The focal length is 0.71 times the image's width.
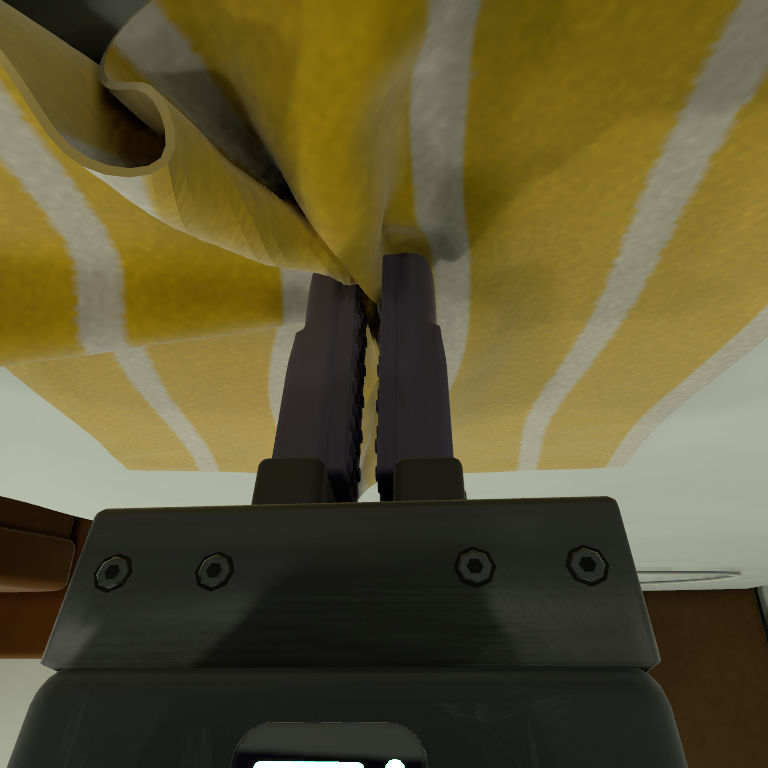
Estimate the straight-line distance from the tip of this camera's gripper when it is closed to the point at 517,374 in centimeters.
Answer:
9.1

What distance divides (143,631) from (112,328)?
0.095 meters

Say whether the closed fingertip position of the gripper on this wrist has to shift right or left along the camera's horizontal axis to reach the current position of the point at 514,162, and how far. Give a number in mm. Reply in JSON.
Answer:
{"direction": "right", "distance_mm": 28}

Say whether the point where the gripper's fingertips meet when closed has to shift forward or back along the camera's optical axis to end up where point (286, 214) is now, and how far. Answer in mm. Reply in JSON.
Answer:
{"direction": "back", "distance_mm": 37}

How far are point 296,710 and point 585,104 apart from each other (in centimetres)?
10.3

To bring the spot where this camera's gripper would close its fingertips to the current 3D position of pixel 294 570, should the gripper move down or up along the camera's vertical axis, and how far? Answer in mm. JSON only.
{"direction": "down", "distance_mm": 46}

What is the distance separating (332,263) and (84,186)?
0.057 metres

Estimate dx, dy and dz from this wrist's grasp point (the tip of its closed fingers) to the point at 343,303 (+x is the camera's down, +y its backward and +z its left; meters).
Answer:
(0.007, 0.016, 0.006)

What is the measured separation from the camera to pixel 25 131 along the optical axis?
10.2 cm

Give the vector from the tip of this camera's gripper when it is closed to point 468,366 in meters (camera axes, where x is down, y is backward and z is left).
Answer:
(0.018, -0.051, -0.030)

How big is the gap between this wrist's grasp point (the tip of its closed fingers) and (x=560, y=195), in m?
0.044

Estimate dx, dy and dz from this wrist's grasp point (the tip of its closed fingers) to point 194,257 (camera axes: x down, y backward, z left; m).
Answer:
(-0.007, -0.005, 0.044)

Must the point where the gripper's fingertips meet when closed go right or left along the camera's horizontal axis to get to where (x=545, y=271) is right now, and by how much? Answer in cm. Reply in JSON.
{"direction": "right", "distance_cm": 4.4}

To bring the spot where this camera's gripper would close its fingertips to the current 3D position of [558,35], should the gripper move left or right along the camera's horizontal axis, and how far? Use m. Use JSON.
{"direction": "right", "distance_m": 0.029}

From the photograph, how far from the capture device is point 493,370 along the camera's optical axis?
19.3 cm

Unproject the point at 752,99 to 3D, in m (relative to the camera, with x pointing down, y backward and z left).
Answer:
(-0.050, -0.097, -0.065)

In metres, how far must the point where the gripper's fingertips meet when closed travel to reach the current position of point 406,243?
0.013

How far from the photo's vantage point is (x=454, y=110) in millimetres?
98

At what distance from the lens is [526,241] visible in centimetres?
13.1

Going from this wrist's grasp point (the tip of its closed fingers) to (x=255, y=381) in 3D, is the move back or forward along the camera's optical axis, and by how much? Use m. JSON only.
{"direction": "forward", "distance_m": 0.077}
